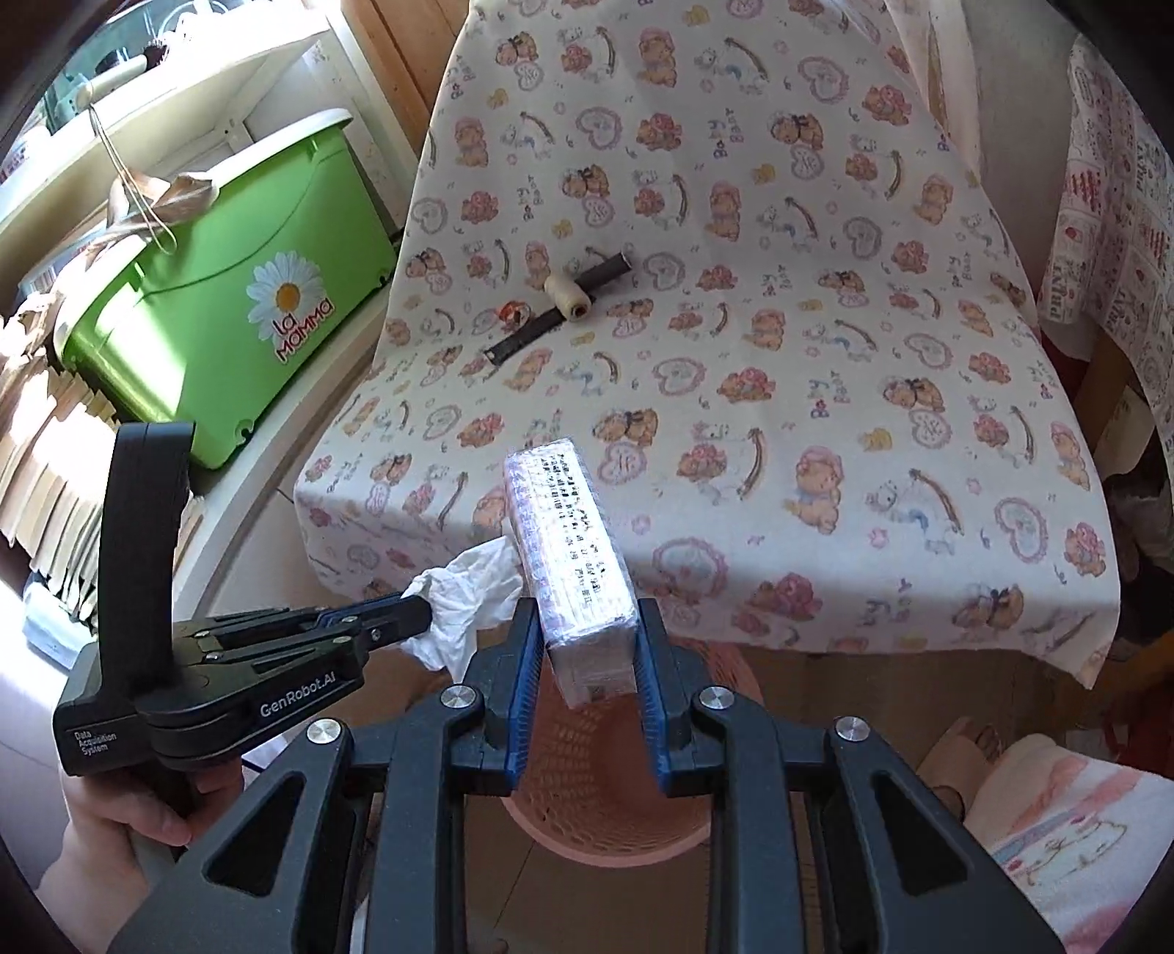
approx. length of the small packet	8 cm.
